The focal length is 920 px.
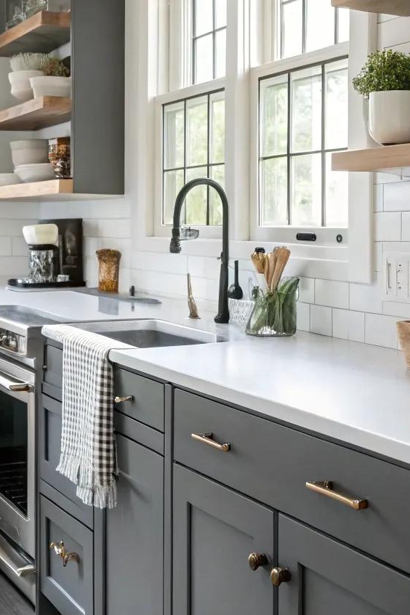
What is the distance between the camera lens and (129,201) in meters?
4.21

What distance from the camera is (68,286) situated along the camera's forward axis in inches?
180

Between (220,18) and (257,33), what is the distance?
0.45m

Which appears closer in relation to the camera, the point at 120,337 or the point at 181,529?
the point at 181,529

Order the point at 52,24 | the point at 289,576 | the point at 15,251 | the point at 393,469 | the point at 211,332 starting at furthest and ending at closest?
1. the point at 15,251
2. the point at 52,24
3. the point at 211,332
4. the point at 289,576
5. the point at 393,469

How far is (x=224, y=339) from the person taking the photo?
2749 mm

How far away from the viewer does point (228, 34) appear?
3294 mm

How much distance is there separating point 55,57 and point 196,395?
3164 mm

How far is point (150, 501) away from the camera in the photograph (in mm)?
2278

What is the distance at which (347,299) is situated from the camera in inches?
108

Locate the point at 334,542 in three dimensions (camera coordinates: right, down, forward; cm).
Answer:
(22, 39, 162)

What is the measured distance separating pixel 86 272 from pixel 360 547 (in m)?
3.25

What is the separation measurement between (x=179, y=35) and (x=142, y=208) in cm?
77

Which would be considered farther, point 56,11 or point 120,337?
point 56,11

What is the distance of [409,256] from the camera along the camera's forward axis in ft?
8.07

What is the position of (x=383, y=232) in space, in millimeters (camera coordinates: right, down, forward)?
(492, -209, 2552)

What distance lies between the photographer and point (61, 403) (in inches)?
109

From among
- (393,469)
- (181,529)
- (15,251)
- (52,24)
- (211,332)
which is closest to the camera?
(393,469)

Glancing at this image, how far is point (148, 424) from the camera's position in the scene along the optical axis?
2.28 m

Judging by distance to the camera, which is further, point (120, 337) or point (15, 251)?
point (15, 251)

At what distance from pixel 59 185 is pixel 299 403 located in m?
2.60

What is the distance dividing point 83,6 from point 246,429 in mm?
2814

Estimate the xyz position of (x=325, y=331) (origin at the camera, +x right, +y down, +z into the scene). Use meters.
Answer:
(0.37, 0.07, 2.84)
